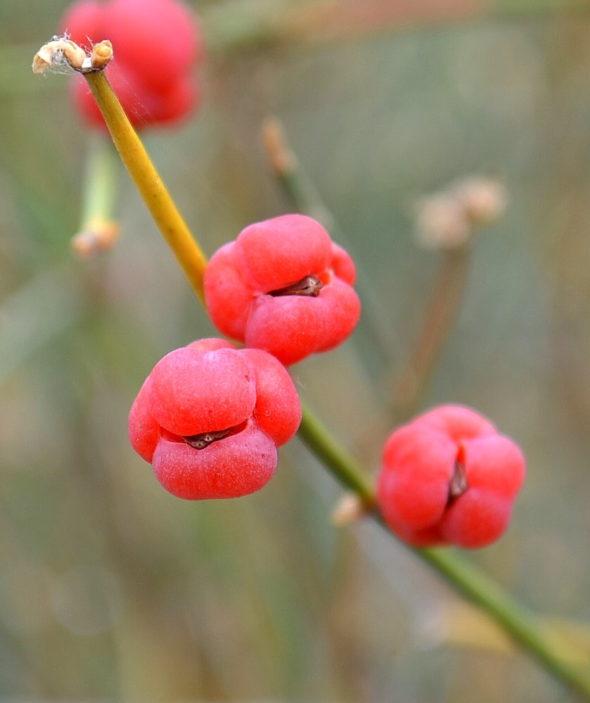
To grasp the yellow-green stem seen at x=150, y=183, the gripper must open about 0.001 m.
